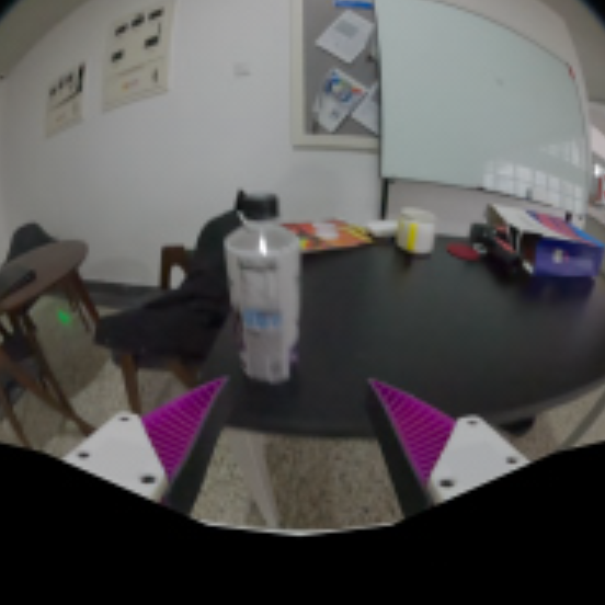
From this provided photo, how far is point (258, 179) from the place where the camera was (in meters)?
1.400

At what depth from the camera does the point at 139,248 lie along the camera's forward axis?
5.538 ft

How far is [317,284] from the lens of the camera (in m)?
0.489

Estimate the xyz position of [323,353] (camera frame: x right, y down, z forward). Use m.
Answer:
(0.026, 0.062, 0.345)

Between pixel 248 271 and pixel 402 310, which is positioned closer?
pixel 248 271

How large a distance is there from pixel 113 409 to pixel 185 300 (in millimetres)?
904

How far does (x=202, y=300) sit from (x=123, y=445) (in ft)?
2.151

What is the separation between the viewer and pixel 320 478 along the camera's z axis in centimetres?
91.3

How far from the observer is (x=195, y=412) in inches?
4.74

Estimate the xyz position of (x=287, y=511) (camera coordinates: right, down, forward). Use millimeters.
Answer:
(-48, 729, 792)

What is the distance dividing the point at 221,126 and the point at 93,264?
4.889ft

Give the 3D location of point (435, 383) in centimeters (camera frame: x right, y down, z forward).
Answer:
(15.1, 9.5, 29.6)

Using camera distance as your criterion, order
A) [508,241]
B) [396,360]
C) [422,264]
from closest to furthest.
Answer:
[396,360], [422,264], [508,241]

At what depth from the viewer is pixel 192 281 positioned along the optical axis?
73.2 centimetres

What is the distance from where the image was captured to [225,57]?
103.7 cm

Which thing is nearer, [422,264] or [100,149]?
[422,264]

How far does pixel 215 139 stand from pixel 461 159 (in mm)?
1202

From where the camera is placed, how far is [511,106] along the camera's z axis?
2.330 ft

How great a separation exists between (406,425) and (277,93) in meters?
1.509

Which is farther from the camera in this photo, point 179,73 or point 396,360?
point 179,73

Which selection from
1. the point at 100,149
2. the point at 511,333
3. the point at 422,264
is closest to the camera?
the point at 511,333

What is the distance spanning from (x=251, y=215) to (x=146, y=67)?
173.3cm

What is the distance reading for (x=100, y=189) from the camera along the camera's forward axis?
147.8 centimetres
